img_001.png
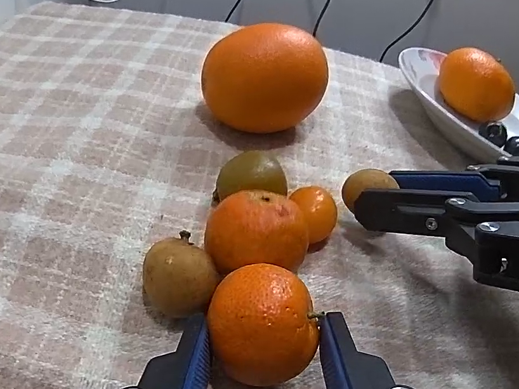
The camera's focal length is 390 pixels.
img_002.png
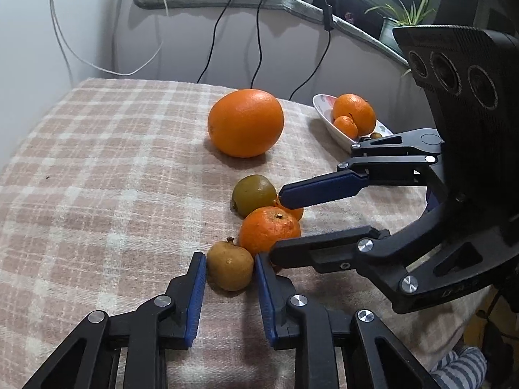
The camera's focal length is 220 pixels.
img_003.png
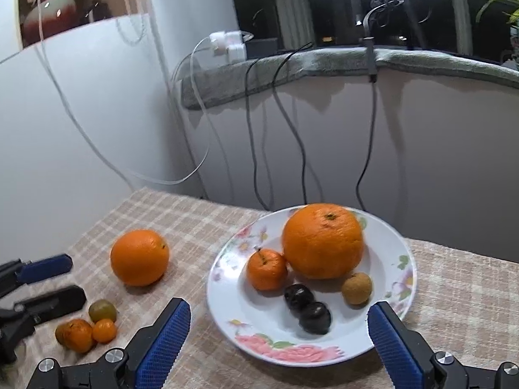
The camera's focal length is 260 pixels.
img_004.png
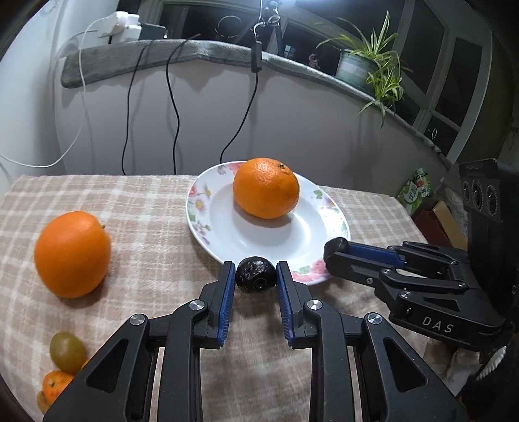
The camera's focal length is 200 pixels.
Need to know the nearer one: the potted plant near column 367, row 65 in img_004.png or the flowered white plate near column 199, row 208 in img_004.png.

The flowered white plate

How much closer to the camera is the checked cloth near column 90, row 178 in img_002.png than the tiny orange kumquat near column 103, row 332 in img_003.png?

56 mm

